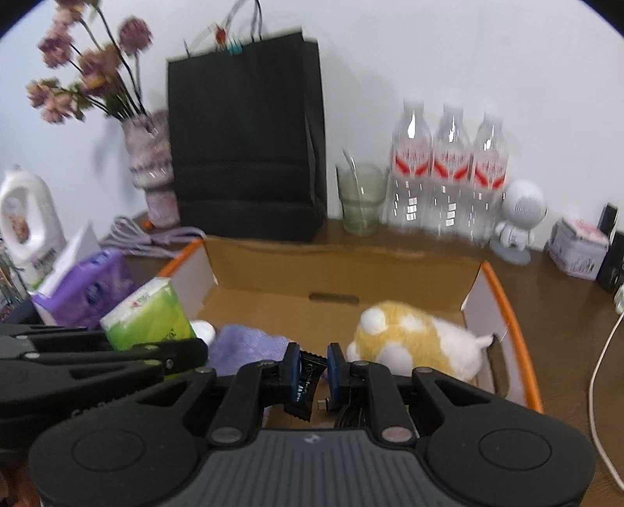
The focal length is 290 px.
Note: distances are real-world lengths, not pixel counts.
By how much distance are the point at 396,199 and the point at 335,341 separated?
268 mm

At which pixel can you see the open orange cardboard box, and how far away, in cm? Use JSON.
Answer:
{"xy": [515, 324], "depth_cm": 18.9}

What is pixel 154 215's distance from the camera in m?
0.515

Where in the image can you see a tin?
(577,250)

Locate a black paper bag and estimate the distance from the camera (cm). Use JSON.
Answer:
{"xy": [246, 148], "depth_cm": 38.6}

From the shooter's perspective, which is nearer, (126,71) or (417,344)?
(417,344)

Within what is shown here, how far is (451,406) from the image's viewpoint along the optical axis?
64 mm

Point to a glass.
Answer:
(359,199)

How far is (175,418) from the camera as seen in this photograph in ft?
0.189

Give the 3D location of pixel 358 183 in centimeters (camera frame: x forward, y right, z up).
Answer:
(44.2, 7.1, 15.6)

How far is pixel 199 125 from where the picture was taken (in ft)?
1.245

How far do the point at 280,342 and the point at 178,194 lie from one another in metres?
0.349

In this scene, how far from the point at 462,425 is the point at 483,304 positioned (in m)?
0.234

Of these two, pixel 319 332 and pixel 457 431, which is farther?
pixel 319 332

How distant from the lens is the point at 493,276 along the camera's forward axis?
0.791 feet

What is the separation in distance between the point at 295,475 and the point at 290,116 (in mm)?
393

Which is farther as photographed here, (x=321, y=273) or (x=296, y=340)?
(x=321, y=273)

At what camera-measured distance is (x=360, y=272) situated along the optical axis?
30.3 centimetres

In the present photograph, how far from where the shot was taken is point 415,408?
0.082 meters

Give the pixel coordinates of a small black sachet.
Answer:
(306, 384)

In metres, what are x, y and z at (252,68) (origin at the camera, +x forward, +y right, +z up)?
(0.318, -0.085, 0.296)

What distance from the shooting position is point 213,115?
36.7 centimetres

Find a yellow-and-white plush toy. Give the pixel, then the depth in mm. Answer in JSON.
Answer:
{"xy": [413, 339], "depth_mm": 175}
